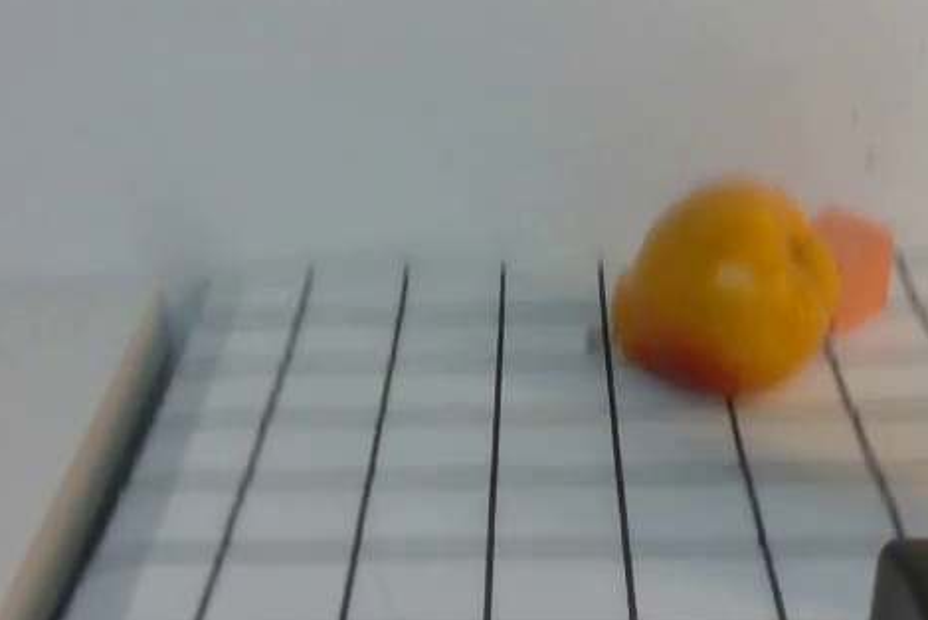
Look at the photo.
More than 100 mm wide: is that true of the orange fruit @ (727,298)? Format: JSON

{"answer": false}

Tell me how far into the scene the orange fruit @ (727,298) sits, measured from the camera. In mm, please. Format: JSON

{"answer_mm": 465}

